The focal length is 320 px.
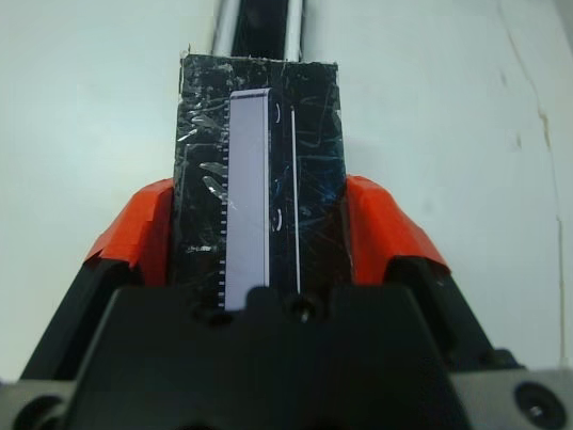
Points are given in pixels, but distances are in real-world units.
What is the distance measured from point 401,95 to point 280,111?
116 mm

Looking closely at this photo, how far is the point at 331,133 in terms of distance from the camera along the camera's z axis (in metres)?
0.123

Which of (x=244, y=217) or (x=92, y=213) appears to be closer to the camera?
(x=244, y=217)

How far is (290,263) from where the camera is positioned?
0.105 m

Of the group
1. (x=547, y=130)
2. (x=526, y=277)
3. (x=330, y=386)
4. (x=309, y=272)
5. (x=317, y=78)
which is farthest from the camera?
(x=547, y=130)

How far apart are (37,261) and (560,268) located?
0.848 ft

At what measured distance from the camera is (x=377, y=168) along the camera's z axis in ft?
0.599

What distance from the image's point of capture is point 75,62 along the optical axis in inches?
7.27

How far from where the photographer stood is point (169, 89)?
0.607ft

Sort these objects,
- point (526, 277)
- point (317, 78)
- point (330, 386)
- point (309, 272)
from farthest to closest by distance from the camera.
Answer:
1. point (526, 277)
2. point (317, 78)
3. point (309, 272)
4. point (330, 386)

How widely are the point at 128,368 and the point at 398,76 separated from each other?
22.1cm

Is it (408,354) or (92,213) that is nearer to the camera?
(408,354)

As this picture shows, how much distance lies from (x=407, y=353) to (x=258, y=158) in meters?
0.082

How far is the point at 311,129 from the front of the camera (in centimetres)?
12.2

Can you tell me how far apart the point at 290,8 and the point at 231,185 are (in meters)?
0.143

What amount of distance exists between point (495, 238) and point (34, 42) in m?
0.291

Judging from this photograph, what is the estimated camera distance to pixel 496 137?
20.2 cm

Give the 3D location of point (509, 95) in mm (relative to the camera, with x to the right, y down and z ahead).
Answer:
(143, -77, 218)

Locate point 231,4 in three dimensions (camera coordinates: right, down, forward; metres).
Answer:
(-0.033, -0.125, 0.189)

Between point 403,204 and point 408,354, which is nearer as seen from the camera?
point 408,354

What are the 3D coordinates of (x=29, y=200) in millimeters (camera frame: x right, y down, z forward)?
(-128, -7, 150)

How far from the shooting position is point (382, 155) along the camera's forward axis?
0.187 m

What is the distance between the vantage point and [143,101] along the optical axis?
7.07 inches
